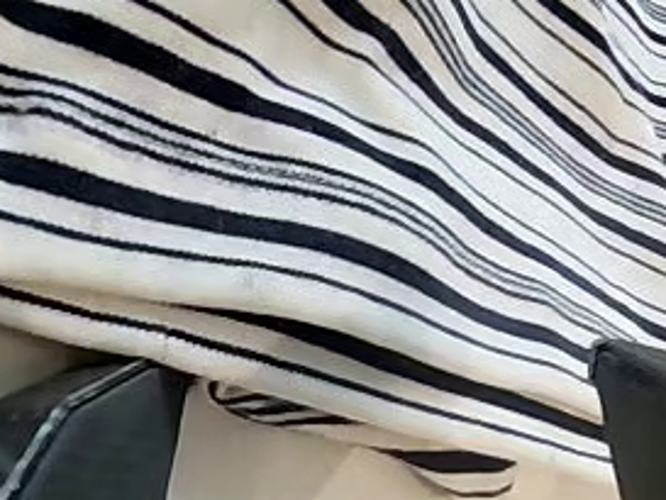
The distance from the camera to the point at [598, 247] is 16.1 centimetres.
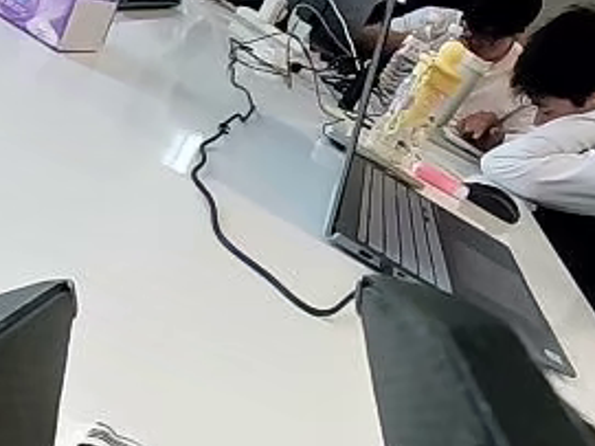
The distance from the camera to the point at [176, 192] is 50.5 centimetres.
